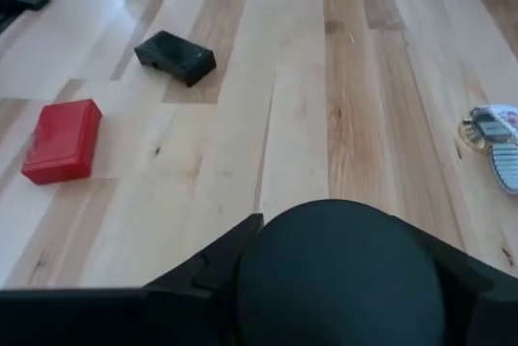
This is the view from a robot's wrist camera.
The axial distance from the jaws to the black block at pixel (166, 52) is 7.4 in.
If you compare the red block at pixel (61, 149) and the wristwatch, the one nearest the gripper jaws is the wristwatch.
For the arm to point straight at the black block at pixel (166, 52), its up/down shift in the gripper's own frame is 2.4 in up.
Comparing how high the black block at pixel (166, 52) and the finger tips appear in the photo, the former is higher.
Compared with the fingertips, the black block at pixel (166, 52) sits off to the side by 4.7 in left.
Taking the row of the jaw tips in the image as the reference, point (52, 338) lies below it.
